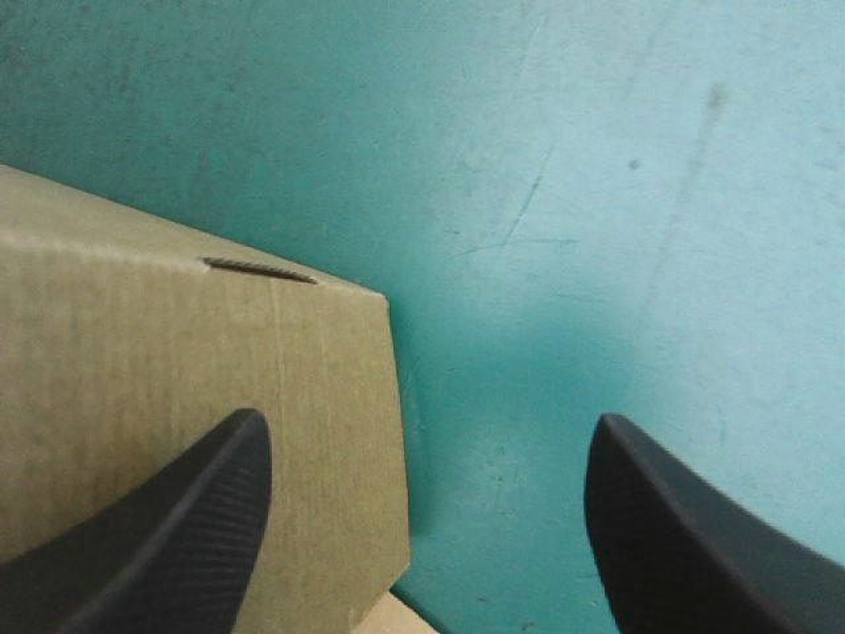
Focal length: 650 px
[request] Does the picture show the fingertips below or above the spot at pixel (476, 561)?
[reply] above
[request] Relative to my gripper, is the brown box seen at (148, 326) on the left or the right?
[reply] left
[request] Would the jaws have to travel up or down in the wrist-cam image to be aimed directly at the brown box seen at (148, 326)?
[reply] up
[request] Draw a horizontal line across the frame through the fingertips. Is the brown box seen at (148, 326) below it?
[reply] no
